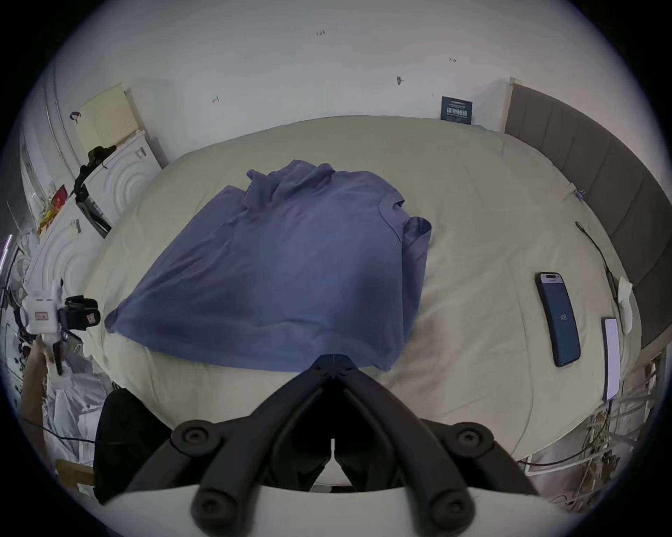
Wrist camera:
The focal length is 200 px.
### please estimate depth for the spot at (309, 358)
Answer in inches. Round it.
Roughly 7 in

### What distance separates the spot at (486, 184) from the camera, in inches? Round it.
Roughly 13 in

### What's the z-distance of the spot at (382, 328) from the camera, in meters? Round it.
Roughly 0.19 m

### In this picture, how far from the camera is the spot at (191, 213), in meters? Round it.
Roughly 0.40 m

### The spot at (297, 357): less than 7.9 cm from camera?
No

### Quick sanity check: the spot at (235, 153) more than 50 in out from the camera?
No

